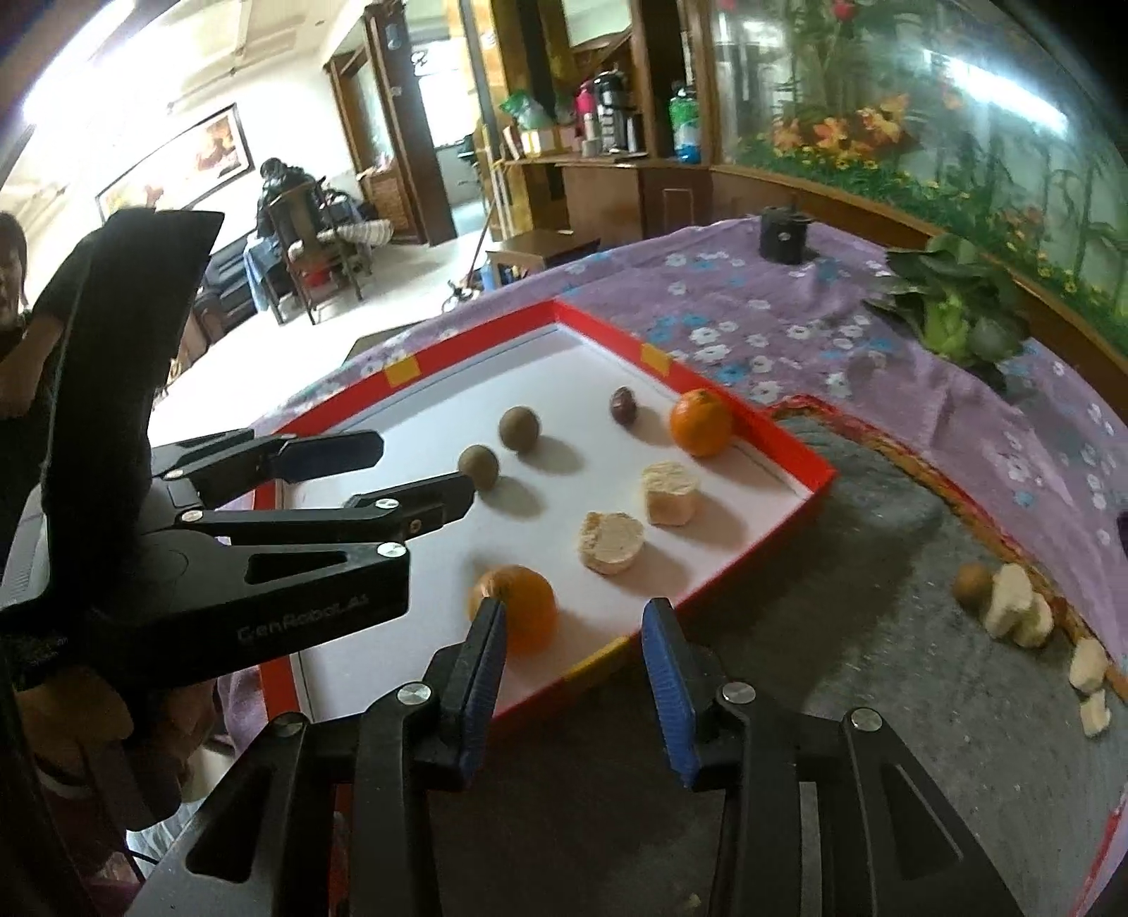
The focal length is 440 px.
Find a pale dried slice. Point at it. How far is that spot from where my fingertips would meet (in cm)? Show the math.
Where the fingertips would meet: pixel (572, 622), depth ≈ 12.9 cm
Pale dried slice: pixel (612, 539), depth ≈ 17.8 cm
Forward = object depth - fingertip depth = 17.8 - 12.9 = 4.9 cm
Right of the fingertips ≈ 1.7 cm
Down from the fingertips ≈ -2.1 cm
Total distance = √(forward² + right² + down²) = √(4.9² + 1.7² + (-2.1)²) = 5.6 cm
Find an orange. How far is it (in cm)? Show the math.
Location: (526, 597)
Edges: (482, 575), (552, 637)
Span in the image = √((552 - 482)² + (637 - 575)²) = 94 px
Physical span ≈ 3.5 cm
Distance = focal length · physical span / span in the image = 440 · 3.5 / 94 = 16.4 cm
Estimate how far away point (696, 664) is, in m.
0.086
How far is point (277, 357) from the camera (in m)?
2.219
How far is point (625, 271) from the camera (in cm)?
40.6
